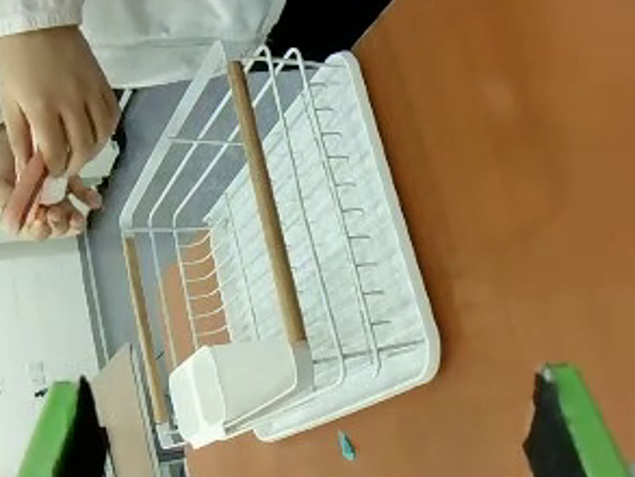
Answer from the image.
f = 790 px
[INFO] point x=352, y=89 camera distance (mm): 689
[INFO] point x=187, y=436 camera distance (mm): 816
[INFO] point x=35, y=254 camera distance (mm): 5334
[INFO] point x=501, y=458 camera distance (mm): 596
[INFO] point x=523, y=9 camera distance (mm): 537
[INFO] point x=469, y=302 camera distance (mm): 622
